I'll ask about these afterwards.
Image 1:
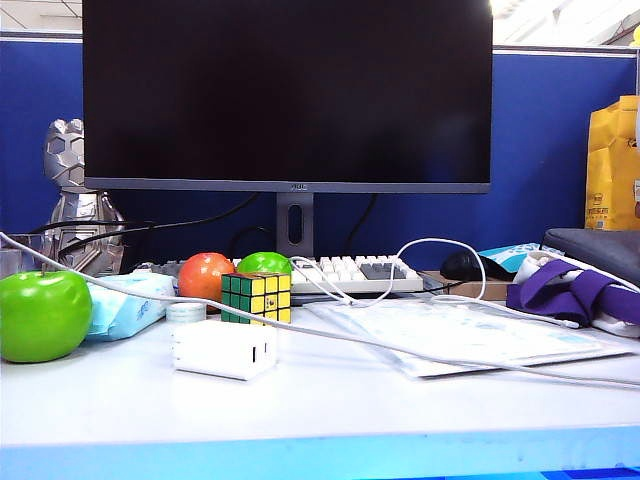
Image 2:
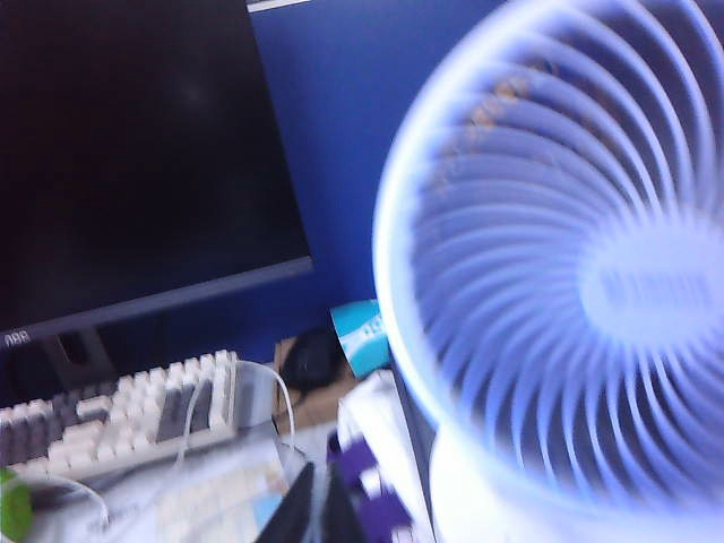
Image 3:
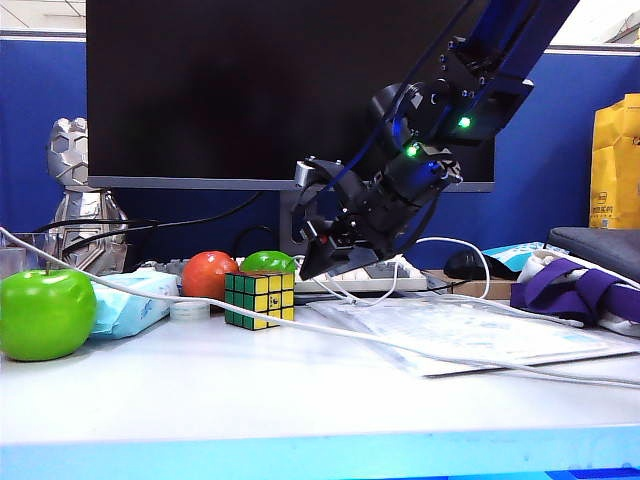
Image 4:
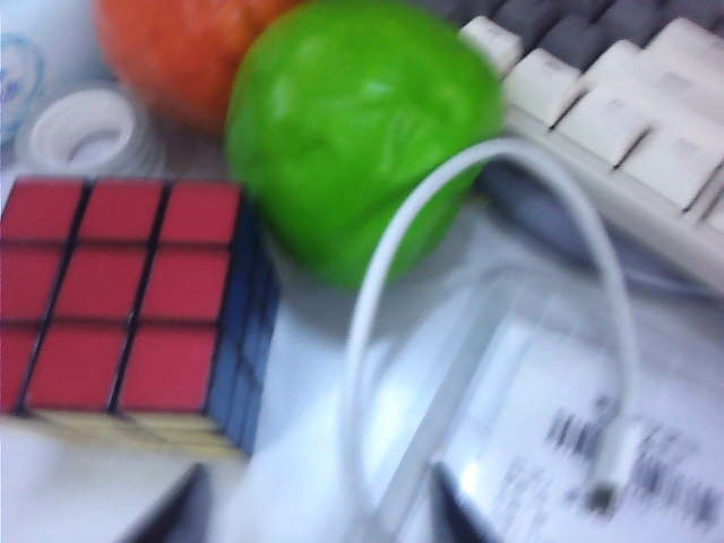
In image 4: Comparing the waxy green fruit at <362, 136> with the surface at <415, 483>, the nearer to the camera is the waxy green fruit at <362, 136>.
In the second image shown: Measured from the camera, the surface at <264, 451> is 54.9 centimetres away.
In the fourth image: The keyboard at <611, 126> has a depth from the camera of 16.3 centimetres.
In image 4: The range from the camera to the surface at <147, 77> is 16.1 centimetres.
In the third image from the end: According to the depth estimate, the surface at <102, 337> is 65.6 centimetres from the camera.
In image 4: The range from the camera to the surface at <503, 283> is 17.6 centimetres.
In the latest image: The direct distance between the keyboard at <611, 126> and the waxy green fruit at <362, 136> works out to 9.1 centimetres.
